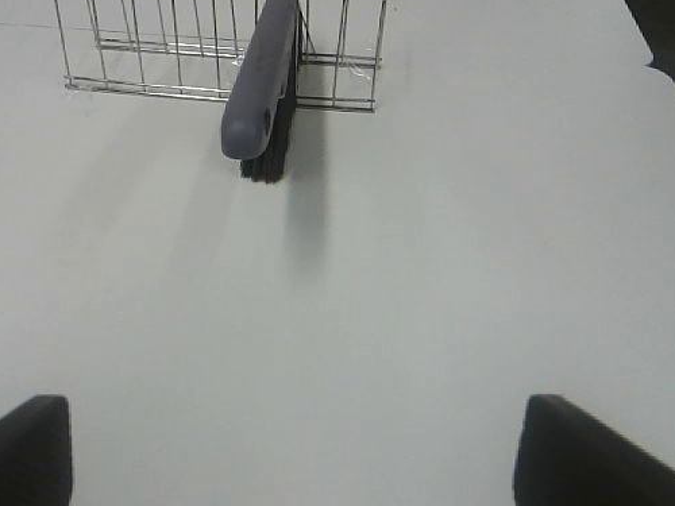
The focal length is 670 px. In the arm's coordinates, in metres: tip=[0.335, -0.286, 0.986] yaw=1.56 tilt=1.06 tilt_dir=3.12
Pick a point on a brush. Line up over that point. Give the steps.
Brush: pixel (265, 80)
Going straight down, the gripper lands: below the image
Gap right in the image ≈ -0.011 m
Gap up in the image ≈ 0.316 m
Image right, in the arm's axes = (cos(yaw), sin(yaw)) = (cos(1.56), sin(1.56)) = (0.011, 1.000)
Image up, in the arm's axes = (-sin(yaw), cos(yaw)) = (-1.000, 0.011)
Move = gap right × image right + gap up × image up = -0.011 × (0.011, 1.000) + 0.316 × (-1.000, 0.011) = (-0.316, -0.008) m
New position = tip + move = (0.335, -0.286) + (-0.316, -0.008) = (0.019, -0.294) m
Distance to move = √((-0.316)² + (-0.008)²) = 0.316 m
Lined up before moving (within 0.02 m)? 0.316 ≥ 0.02, so no
